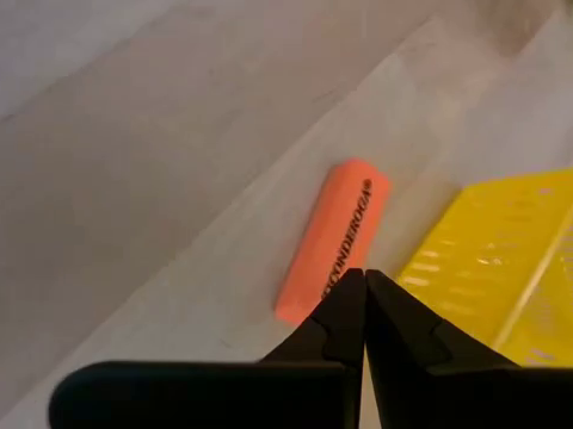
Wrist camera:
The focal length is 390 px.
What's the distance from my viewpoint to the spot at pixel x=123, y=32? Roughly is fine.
Approx. 96 mm
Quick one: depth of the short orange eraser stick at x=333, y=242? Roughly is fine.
Approx. 126 mm
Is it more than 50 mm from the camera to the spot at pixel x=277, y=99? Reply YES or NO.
YES
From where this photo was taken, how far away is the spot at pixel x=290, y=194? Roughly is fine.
Approx. 126 mm
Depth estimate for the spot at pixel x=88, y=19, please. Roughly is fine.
Approx. 92 mm
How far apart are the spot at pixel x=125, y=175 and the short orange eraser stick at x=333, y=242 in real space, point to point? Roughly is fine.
Approx. 64 mm
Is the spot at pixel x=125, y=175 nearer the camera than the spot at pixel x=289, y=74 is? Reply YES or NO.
YES
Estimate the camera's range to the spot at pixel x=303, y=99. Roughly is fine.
Approx. 124 mm
